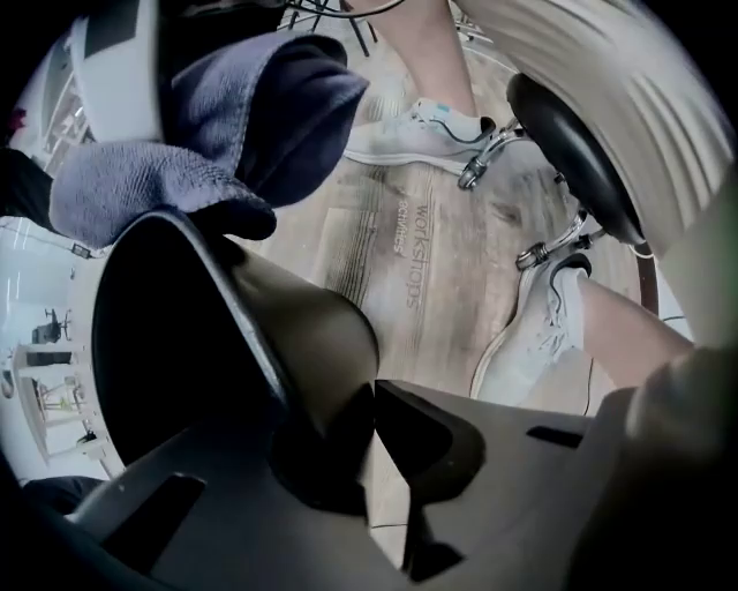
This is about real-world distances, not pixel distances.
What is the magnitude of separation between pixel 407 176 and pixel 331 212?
17.8 centimetres

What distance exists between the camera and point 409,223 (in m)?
0.308

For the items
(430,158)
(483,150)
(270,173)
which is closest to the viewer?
(270,173)

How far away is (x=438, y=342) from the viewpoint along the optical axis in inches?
11.06

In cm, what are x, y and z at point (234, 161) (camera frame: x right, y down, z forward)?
(-5.6, -5.5, 5.0)

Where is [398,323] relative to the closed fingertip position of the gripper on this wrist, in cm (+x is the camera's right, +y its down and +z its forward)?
(3.8, -0.4, 17.8)

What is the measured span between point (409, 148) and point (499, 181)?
23.0 cm

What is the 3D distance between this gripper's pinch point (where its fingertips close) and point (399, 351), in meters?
0.183

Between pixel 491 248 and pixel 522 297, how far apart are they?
4.34 inches

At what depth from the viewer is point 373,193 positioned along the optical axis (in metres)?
0.317

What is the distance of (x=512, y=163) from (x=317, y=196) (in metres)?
0.504

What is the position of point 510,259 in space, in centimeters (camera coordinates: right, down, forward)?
(28.0, -7.1, 29.2)

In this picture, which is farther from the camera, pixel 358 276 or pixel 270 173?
pixel 358 276

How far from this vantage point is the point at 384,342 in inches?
11.23

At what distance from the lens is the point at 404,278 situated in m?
0.297

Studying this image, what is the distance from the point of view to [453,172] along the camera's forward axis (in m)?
0.310

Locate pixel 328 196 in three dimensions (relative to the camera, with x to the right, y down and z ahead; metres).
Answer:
(-0.086, -0.197, 0.319)

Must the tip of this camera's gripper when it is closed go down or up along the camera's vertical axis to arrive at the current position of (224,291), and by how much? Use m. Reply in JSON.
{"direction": "up", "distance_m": 0.054}

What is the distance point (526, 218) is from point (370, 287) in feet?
1.283

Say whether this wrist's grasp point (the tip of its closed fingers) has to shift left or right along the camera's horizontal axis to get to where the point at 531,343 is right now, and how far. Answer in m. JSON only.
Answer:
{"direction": "right", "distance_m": 0.240}

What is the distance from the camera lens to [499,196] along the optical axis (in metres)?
0.307

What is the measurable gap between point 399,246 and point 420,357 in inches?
7.76

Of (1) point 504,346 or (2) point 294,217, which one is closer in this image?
(1) point 504,346

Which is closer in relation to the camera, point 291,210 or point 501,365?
point 501,365

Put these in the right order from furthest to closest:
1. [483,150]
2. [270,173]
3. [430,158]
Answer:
[430,158], [483,150], [270,173]

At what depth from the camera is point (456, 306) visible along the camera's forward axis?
11.28 inches

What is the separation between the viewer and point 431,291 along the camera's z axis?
292 mm
